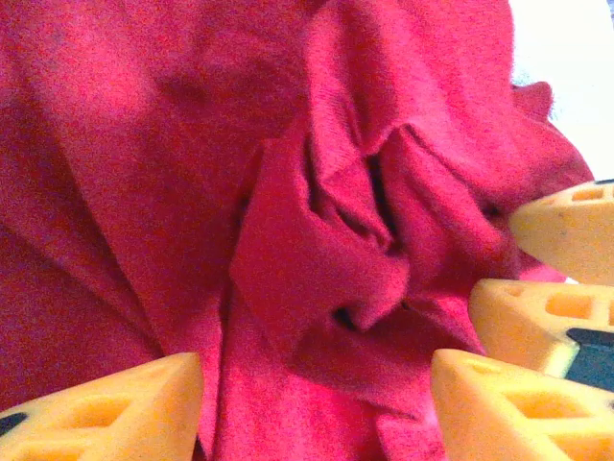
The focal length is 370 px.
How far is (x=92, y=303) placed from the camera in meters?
0.111

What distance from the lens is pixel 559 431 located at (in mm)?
58

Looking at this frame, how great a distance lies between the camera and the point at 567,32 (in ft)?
1.294

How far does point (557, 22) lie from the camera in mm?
382

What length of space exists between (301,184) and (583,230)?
0.366 feet

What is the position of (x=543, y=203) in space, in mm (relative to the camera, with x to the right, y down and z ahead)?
(91, -11, 145)

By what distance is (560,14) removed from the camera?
389 mm

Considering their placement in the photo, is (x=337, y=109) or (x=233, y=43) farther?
(x=233, y=43)

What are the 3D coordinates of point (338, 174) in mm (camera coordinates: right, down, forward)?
(8, -17, 110)

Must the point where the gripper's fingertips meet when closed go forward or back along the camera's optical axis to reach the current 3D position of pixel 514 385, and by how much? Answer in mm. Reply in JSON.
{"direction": "back", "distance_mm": 23}

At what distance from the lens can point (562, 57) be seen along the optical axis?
0.380 meters

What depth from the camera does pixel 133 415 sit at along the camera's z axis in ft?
0.207

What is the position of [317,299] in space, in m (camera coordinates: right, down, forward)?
(0.002, 0.019, 0.105)

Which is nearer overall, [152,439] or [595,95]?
[152,439]

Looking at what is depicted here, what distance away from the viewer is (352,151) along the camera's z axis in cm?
11.0

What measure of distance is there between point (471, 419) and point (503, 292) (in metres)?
0.046

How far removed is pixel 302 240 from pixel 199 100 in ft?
0.243

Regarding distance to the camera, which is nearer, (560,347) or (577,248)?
(560,347)

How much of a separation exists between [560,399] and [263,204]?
8.9 cm

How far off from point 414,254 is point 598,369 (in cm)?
5.2

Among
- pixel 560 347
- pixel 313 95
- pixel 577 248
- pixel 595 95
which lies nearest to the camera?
pixel 560 347

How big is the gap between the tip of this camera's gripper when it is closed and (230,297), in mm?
51

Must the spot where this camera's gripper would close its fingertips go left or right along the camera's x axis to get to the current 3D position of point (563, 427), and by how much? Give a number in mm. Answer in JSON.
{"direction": "right", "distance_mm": 38}

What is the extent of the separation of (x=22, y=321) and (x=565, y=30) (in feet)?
1.681

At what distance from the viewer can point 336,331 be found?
115mm

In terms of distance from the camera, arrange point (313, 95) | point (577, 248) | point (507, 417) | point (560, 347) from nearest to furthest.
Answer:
point (507, 417) < point (560, 347) < point (313, 95) < point (577, 248)

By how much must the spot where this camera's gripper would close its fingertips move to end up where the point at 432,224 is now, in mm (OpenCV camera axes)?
(35, -36, 19)
